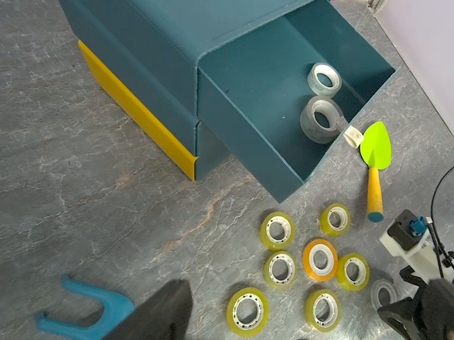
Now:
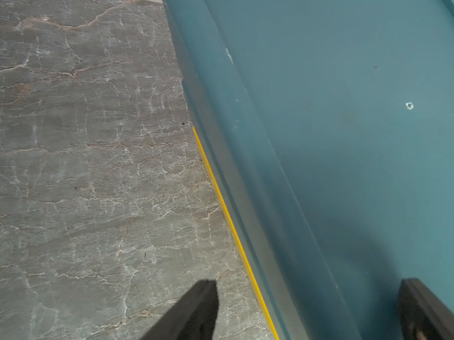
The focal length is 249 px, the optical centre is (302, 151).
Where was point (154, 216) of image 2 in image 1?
[68, 135]
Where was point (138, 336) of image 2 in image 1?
[82, 216]
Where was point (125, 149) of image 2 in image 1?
[20, 92]
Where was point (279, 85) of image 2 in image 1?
out of view
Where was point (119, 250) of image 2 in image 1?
[41, 164]
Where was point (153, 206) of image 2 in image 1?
[64, 128]
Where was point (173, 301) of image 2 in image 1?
[107, 188]
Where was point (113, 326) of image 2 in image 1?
[56, 215]
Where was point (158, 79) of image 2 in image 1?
[35, 35]
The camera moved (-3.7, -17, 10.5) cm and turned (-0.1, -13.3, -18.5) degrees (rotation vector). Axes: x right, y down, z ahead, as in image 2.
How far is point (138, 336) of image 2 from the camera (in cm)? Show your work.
Match in image 1: (82, 216)
Lens distortion: small, but non-square pixels can throw off triangulation
Estimated depth ≈ 24.0 cm
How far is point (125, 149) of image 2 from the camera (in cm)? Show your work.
Match in image 1: (20, 92)
Lens distortion: small
Without the rotation = (20, 92) rotated by (0.1, 13.3, 18.5) degrees = (150, 40)
Shift in y = 40 - 149 = -109 px
Pixels from centre = 40 - 151 = -111 px
Depth = (focal length * move down - pixels from centre * move ahead) / shift = (249 * (-17) - (-111) * 10.5) / (-109) = (-4233 - (-1165.5)) / (-109) = -3067.5 / (-109) = 28.1 cm
